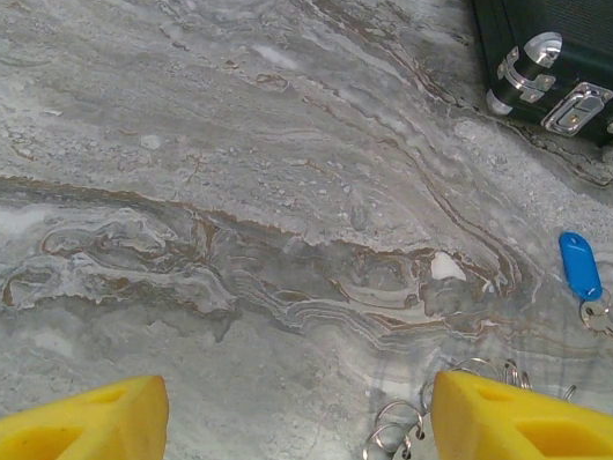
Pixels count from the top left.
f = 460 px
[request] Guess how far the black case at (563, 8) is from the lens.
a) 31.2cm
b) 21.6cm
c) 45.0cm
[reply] a) 31.2cm
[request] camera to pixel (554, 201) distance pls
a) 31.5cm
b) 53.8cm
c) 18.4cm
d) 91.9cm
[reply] a) 31.5cm
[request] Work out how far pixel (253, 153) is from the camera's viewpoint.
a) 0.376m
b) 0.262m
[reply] b) 0.262m
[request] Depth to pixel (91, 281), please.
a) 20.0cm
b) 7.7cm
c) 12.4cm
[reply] a) 20.0cm
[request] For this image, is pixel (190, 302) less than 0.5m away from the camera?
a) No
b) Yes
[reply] b) Yes
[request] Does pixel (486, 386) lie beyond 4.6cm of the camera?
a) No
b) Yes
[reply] b) Yes
